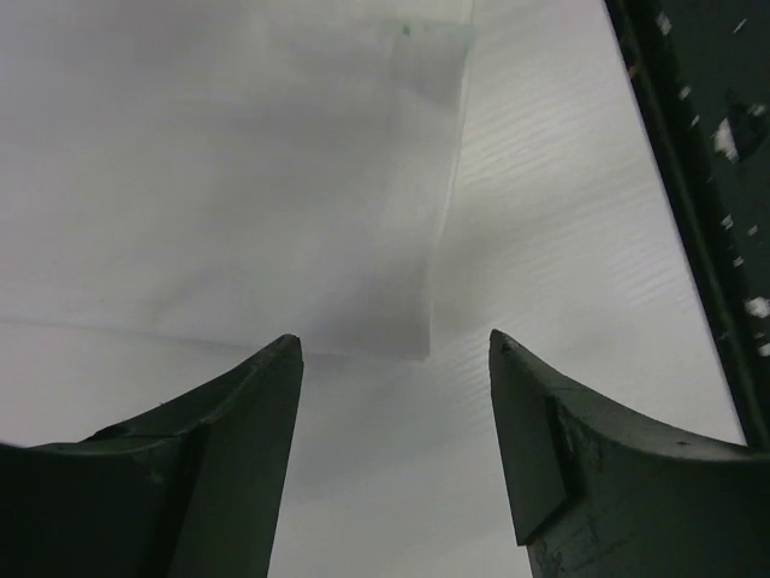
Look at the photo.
<question>Is the white cloth @ [225, 169] at a distance of less than 10 cm from the tips of the gripper fingers?</question>
<answer>yes</answer>
